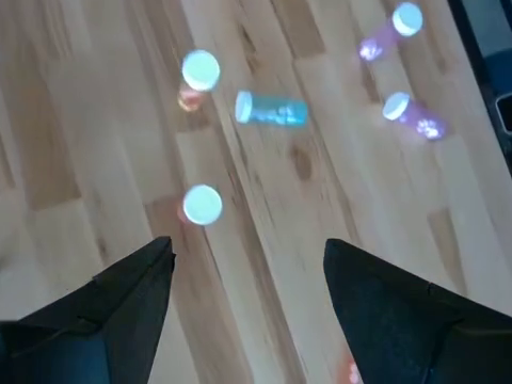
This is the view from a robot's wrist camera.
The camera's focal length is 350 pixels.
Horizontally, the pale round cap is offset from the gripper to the left.
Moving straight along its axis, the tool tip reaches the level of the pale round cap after 0.13m.
